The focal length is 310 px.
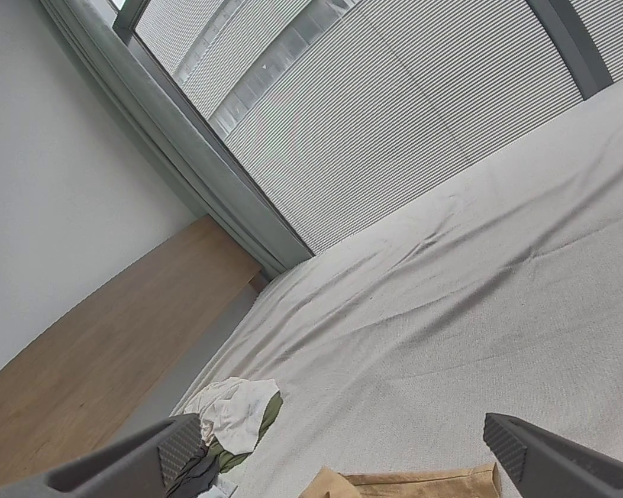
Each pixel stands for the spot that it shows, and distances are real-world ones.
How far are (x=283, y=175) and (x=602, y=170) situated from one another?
1.23m

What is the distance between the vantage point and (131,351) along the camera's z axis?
0.96m

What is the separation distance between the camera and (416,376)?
35.4cm

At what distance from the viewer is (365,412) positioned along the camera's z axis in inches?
14.45

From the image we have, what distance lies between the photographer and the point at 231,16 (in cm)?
114.3

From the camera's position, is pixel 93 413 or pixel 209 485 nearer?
pixel 209 485

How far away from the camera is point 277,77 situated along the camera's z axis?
1.21 meters

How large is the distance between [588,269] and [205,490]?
2.073 ft

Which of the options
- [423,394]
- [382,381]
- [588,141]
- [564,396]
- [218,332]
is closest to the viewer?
[564,396]

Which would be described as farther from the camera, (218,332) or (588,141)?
(218,332)

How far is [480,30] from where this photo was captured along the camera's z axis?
83.5cm

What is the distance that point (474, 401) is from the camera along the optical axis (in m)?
0.26

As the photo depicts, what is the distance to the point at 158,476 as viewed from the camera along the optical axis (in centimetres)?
6.5

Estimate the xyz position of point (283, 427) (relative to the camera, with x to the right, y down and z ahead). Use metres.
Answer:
(-0.052, 0.296, 0.465)

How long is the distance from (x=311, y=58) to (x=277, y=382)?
1.16 m

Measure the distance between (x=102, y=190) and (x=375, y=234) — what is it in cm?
120.0

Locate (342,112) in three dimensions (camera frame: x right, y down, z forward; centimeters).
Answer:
(11.7, -54.8, 117.3)

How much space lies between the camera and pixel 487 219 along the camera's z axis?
55.0 centimetres

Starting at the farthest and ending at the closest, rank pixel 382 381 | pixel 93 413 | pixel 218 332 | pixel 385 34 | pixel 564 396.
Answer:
pixel 218 332 > pixel 385 34 > pixel 93 413 > pixel 382 381 > pixel 564 396

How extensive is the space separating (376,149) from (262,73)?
59.5 cm

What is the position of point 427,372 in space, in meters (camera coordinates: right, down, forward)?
(0.143, 0.155, 0.347)

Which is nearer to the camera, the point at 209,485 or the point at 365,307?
the point at 209,485

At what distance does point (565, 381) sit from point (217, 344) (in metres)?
1.25
